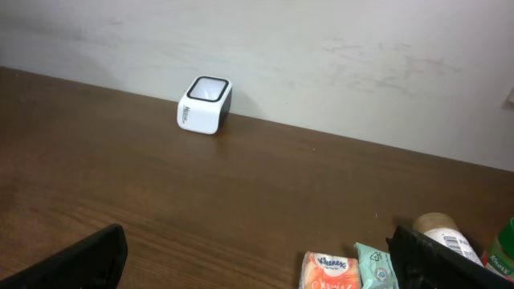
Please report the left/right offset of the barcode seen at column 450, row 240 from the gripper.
21.2 centimeters to the right.
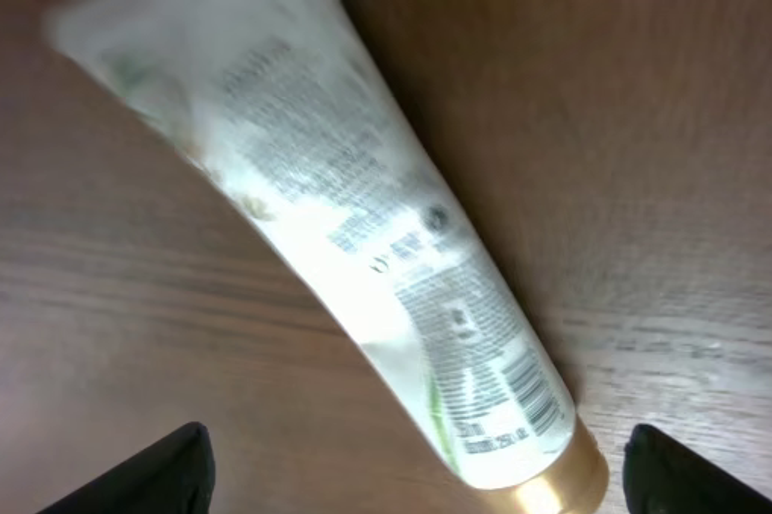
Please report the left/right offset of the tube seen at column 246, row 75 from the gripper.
4.4 centimeters to the left.
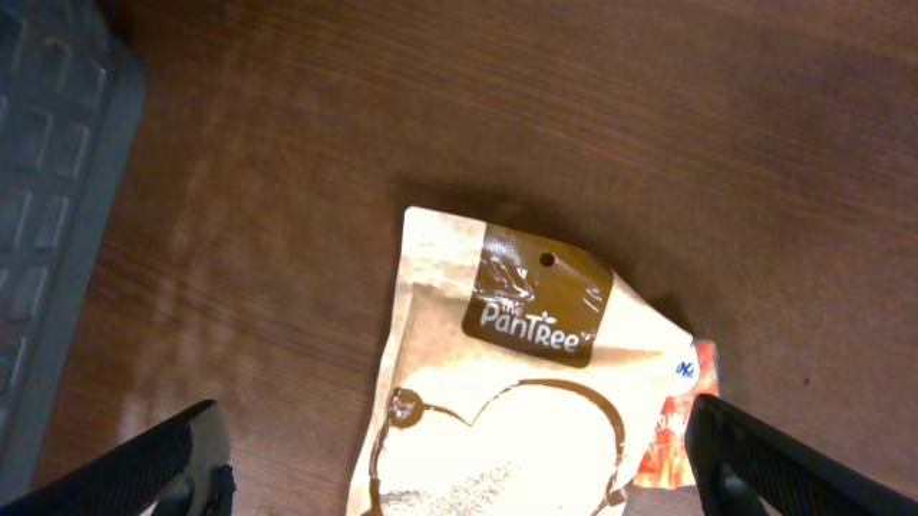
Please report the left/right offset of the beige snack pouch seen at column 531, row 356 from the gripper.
3.8 centimeters to the right.
